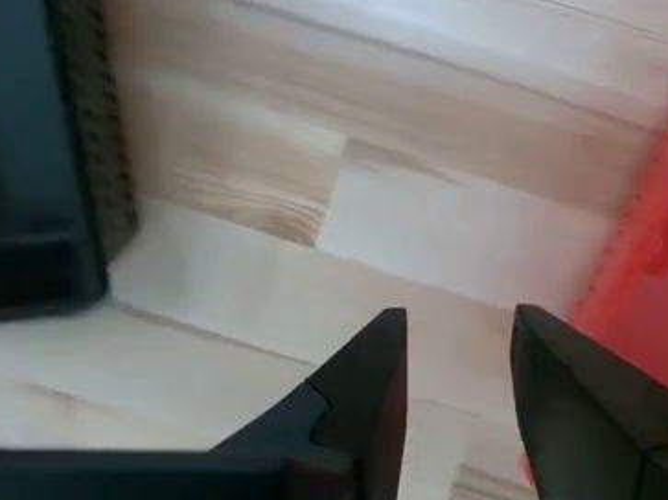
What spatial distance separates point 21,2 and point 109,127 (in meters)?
0.057

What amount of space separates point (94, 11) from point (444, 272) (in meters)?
0.152

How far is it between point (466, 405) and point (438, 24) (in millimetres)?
142

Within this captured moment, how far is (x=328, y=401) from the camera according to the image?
0.070 m

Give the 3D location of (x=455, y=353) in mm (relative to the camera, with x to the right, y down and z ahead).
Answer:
(47, 39, 224)

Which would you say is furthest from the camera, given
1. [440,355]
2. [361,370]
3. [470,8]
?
[440,355]

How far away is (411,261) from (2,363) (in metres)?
0.166

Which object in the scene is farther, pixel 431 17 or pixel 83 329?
pixel 83 329

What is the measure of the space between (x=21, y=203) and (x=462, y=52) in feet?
0.565

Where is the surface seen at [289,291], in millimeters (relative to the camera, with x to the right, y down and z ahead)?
(-16, 15, 228)

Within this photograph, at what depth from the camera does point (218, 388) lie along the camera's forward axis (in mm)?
240

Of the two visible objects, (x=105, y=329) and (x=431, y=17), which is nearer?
(x=431, y=17)

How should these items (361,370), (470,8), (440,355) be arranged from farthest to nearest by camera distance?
(440,355)
(470,8)
(361,370)

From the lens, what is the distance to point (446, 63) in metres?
0.204

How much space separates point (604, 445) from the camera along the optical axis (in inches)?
2.53

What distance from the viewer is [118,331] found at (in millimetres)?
241

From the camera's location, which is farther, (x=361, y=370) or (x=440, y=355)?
(x=440, y=355)

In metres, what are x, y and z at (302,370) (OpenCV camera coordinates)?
(-0.011, 0.046, 0.234)

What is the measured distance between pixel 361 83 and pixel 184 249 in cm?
9.0

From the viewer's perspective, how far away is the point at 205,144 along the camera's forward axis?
0.727ft

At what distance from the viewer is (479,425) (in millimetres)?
228

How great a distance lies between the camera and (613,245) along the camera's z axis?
0.205 meters

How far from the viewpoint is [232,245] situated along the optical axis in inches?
8.95
